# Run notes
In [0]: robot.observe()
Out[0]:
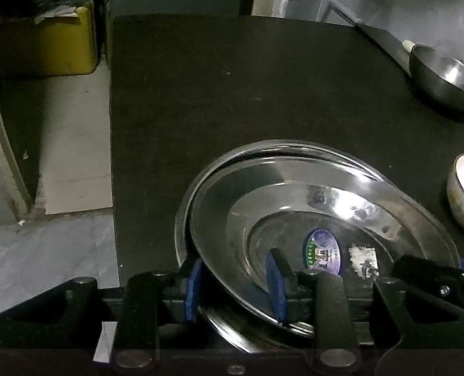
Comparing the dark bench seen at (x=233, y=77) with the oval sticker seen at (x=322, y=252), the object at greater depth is the dark bench.
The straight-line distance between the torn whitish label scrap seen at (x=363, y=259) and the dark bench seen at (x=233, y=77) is 9.6 in.
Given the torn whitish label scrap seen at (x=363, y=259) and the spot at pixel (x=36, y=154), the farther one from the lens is the spot at pixel (x=36, y=154).
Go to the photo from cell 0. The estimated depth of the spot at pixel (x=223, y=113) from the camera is 12.4 in.
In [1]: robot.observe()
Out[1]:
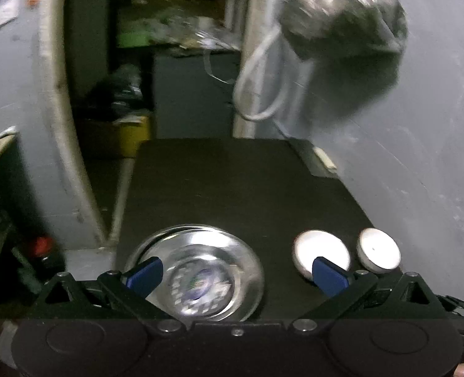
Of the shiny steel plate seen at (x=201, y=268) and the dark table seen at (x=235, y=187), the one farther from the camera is the dark table.
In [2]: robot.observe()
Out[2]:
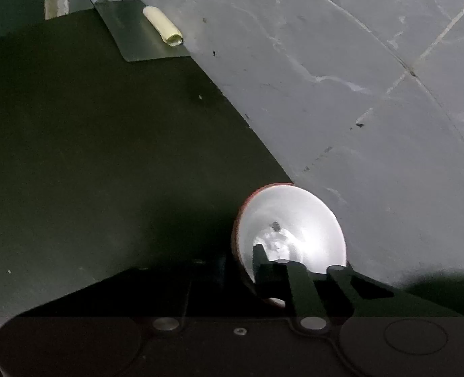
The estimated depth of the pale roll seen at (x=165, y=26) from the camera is 10.0 in.
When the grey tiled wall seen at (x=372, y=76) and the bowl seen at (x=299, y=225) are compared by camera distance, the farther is the bowl.
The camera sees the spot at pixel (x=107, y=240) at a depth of 5.9 in.
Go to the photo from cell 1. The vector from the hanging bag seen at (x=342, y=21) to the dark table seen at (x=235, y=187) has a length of 15.0 in.
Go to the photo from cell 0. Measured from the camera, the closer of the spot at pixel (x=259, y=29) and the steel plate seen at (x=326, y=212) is the steel plate seen at (x=326, y=212).
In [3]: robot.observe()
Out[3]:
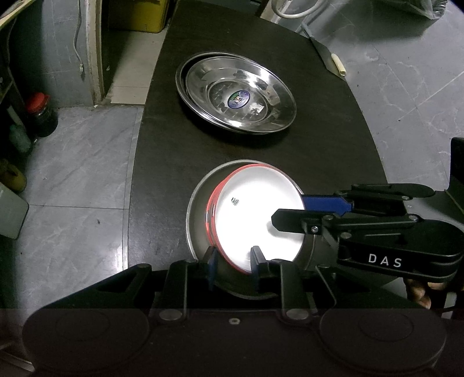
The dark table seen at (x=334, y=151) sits 13.6 in from the camera.
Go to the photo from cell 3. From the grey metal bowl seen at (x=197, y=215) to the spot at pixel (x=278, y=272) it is 3.1 in.
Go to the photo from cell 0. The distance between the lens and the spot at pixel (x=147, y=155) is 10.4 in.
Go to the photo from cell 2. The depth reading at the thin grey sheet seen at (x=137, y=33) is 9.9 in.
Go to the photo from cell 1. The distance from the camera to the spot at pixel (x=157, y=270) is 5.0 in.
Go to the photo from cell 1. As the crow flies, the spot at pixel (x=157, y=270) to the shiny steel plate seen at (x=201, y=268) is 7.1 in.
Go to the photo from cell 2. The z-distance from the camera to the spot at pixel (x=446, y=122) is 4.3 in.
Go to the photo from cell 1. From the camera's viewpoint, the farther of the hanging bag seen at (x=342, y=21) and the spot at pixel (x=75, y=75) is the spot at pixel (x=75, y=75).
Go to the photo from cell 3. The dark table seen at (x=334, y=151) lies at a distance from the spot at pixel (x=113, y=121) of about 43.2 in.
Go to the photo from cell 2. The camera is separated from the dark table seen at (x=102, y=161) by 6.8 in.
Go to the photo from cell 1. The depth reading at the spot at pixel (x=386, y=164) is 14.7 in.
